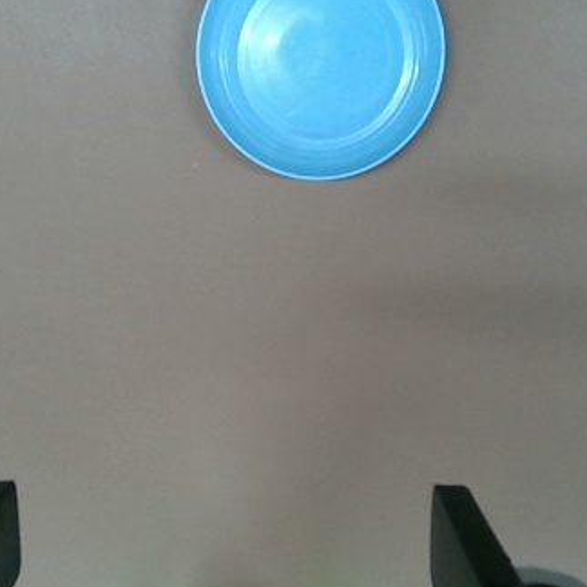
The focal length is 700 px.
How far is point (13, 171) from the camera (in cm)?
62.8
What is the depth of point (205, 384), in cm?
66.7
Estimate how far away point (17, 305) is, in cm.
65.9
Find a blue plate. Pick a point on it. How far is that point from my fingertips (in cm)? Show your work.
Where the fingertips would meet: pixel (224, 525), depth ≈ 16.4 cm
Blue plate: pixel (321, 29), depth ≈ 57.7 cm
Ahead = object depth − fingertip depth = 57.7 − 16.4 = 41.3 cm
Right of the fingertips ≈ 5.4 cm
Down from the fingertips ≈ -25.1 cm
Straight-line distance = √(ahead² + right² + down²) = √(41.3² + 5.4² + (-25.1)²) = 48.6 cm
